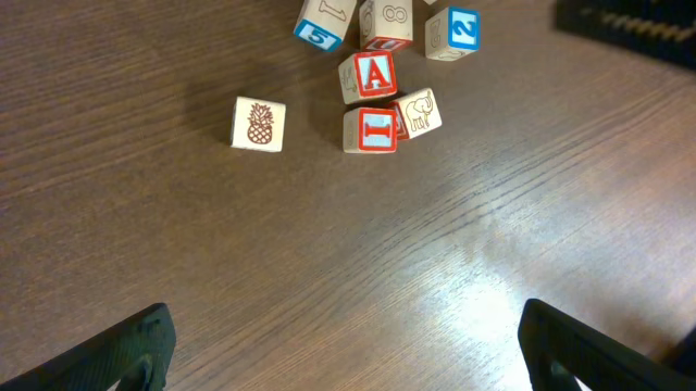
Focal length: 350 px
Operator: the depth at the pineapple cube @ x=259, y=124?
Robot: 8.7 inches
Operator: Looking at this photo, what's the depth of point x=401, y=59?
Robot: 11.3 inches
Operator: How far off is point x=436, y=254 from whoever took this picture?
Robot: 12.3 inches
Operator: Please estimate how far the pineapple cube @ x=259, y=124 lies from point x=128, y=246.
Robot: 4.5 inches
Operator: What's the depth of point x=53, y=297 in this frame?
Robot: 8.4 inches
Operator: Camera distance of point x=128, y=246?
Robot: 8.9 inches
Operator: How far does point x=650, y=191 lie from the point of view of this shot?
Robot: 16.4 inches
